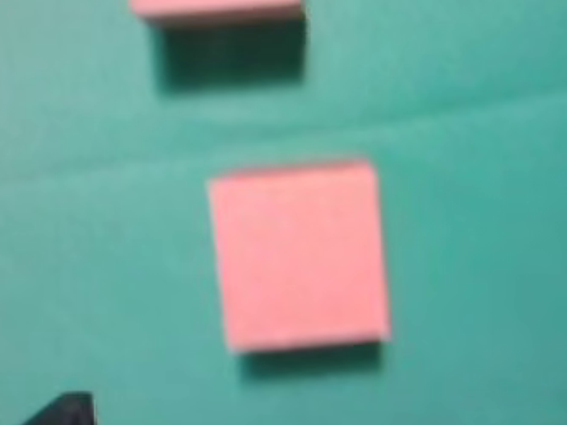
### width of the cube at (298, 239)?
30 millimeters

